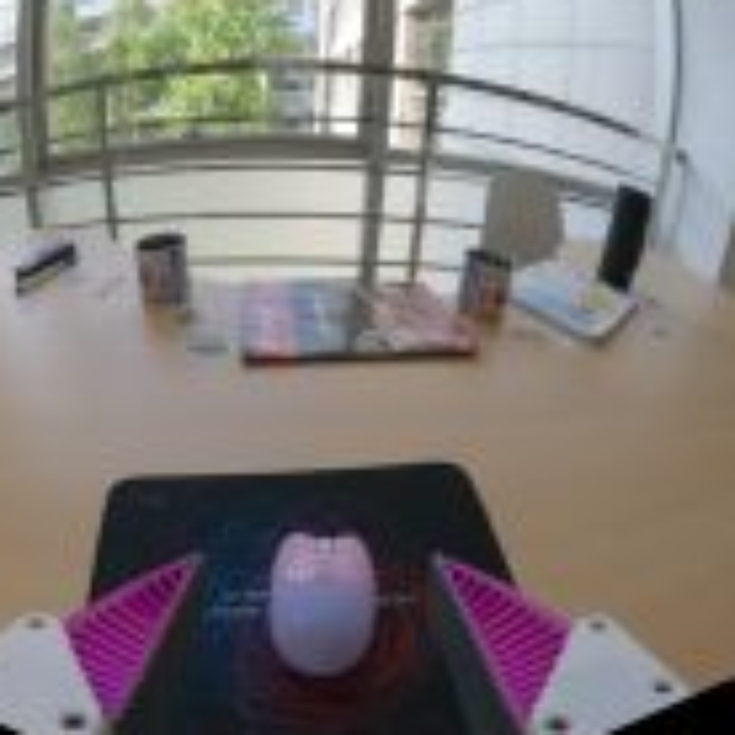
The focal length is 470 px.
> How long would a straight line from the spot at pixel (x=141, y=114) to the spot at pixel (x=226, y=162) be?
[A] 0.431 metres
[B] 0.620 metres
A
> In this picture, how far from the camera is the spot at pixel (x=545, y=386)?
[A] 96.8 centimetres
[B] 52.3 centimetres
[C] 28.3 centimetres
B
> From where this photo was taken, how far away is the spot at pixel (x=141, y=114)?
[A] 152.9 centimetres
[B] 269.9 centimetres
A
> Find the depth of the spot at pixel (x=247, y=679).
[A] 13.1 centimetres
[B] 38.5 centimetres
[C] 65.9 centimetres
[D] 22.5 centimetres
D
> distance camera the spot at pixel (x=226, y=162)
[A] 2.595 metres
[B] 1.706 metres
B
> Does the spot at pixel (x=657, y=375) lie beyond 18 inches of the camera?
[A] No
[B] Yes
B
